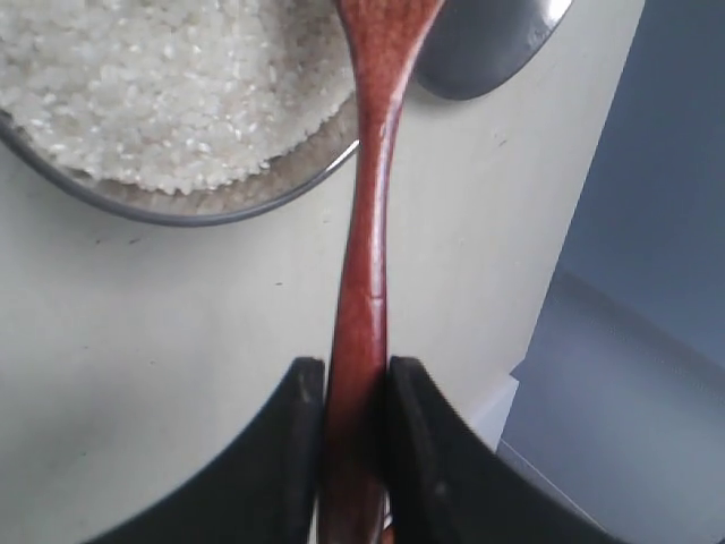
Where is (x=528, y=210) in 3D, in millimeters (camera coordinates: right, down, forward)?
(153, -35, 510)

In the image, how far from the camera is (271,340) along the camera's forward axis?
0.327m

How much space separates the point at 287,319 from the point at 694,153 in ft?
2.207

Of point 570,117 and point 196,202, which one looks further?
point 570,117

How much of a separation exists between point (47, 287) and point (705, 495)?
120.8 cm

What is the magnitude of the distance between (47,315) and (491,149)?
0.976 feet

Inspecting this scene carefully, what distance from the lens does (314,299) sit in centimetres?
33.6

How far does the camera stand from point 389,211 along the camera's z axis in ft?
1.133

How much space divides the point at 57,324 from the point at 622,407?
1.117 m

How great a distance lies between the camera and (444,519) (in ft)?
0.209

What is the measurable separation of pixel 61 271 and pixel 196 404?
0.127m

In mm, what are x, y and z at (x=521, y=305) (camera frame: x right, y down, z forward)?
(186, 65, 646)

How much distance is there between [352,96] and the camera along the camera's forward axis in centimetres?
18.8

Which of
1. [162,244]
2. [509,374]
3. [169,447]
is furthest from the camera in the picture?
[509,374]

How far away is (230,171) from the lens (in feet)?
0.550

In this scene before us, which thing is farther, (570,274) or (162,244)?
(570,274)

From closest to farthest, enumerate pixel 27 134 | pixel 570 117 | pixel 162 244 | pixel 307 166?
pixel 27 134 → pixel 307 166 → pixel 162 244 → pixel 570 117

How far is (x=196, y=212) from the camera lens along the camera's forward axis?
156mm

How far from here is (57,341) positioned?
0.728ft

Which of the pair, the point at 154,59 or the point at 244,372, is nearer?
the point at 154,59

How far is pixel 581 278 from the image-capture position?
1.016 m

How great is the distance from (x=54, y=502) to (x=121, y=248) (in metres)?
0.139

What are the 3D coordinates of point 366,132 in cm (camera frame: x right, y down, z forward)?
(0.1, -2.4, 11.4)
